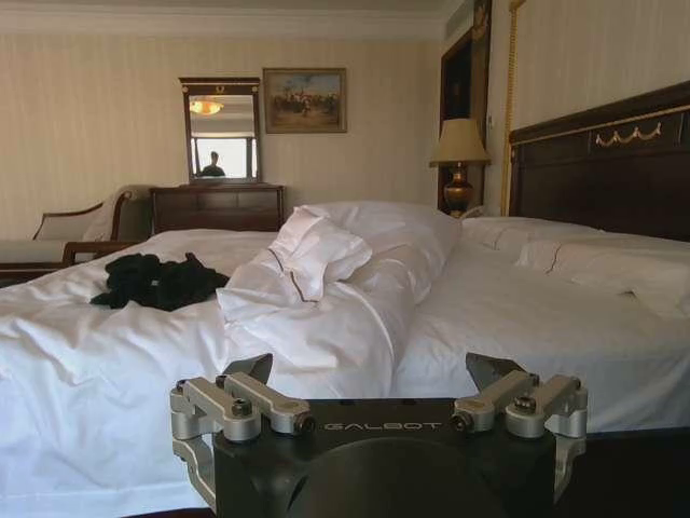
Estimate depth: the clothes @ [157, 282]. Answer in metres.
0.97 m
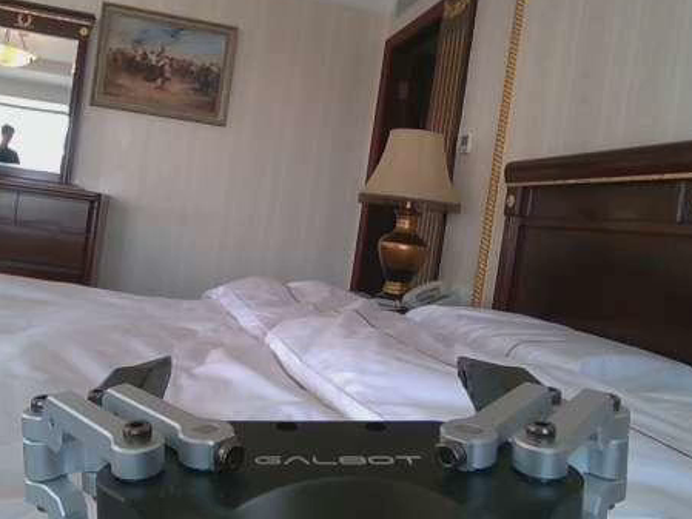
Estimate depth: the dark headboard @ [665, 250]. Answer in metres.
1.58 m
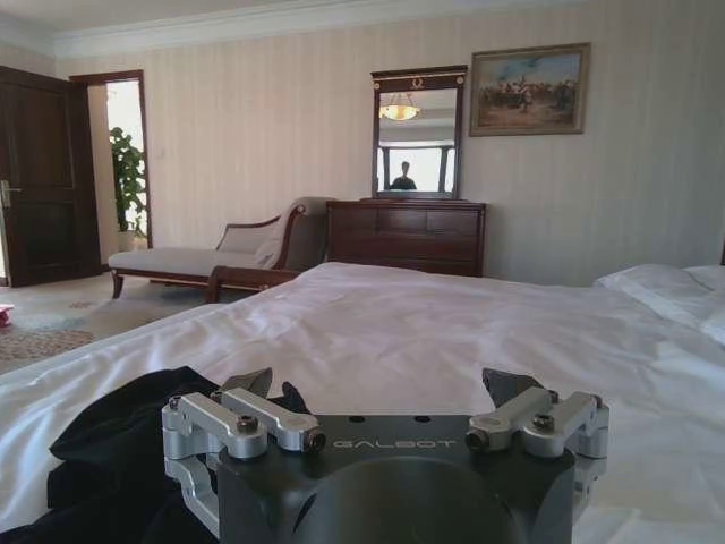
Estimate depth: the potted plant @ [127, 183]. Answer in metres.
4.73 m
